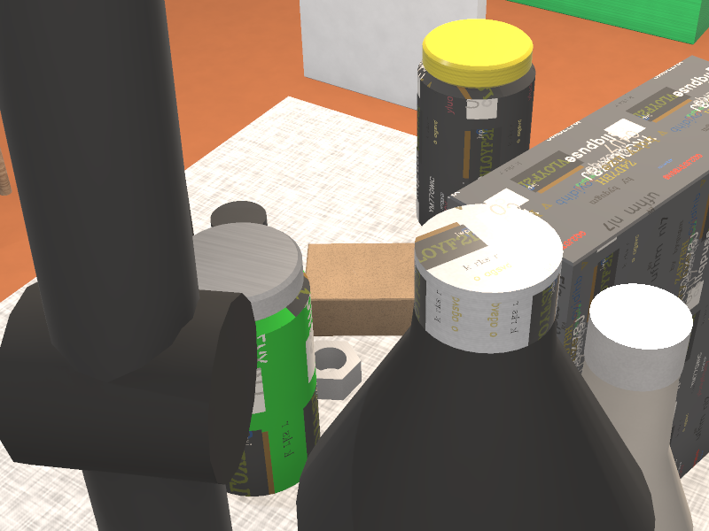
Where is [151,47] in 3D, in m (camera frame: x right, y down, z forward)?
(-0.055, -0.059, 0.294)

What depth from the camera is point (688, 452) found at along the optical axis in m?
0.557

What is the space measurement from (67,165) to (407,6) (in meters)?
2.333

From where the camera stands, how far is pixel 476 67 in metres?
0.648

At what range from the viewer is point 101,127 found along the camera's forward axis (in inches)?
11.51

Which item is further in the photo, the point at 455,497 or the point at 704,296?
the point at 704,296

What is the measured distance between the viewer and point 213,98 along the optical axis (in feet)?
9.134

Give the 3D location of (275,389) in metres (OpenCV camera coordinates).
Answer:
(-0.038, 0.060, 0.518)

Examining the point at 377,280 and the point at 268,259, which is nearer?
the point at 268,259

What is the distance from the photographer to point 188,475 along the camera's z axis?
1.154 ft

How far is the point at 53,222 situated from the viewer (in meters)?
0.310

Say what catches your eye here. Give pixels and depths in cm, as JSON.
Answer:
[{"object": "nut", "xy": [340, 377], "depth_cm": 61.2}, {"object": "jar", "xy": [470, 106], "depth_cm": 66.0}]

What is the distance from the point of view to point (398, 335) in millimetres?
664

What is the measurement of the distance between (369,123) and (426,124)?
18.1 cm

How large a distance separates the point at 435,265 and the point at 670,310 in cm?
13.5

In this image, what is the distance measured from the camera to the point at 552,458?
0.230 meters

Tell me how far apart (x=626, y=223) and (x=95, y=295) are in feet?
0.629

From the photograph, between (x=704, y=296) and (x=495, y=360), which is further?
(x=704, y=296)
